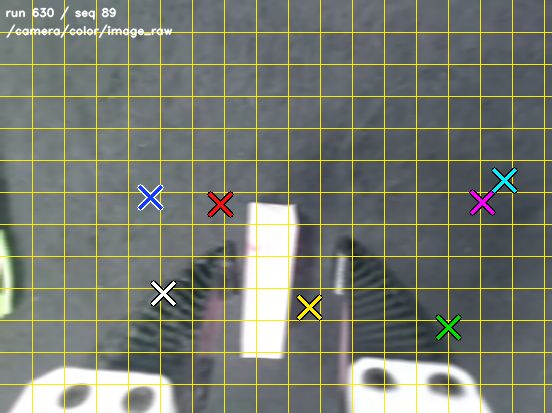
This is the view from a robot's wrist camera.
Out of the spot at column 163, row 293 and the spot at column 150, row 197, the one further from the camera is the spot at column 150, row 197.
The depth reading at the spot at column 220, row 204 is 14.1 cm.
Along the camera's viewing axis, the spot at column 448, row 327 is 16.4 cm out.
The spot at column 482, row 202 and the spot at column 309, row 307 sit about 7.7 cm from each other.
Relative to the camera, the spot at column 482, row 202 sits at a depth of 14.3 cm.
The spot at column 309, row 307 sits 15.9 cm from the camera.
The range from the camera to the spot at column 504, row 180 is 14.0 cm.
